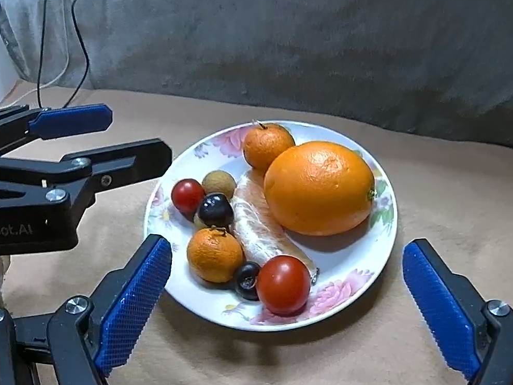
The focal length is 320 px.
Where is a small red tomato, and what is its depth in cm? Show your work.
Pixel: (283, 281)
Edges: (256, 278), (309, 291)
Apparent size = sqrt((309 - 256)^2 + (291 - 278)^2) = 55 px
Real size: about 2.9 cm
Distance = focal length * real size / apparent size = 320 * 2.9 / 55 = 16.9 cm
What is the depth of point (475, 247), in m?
0.21
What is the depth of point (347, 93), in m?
0.30
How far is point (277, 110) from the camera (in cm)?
34.1
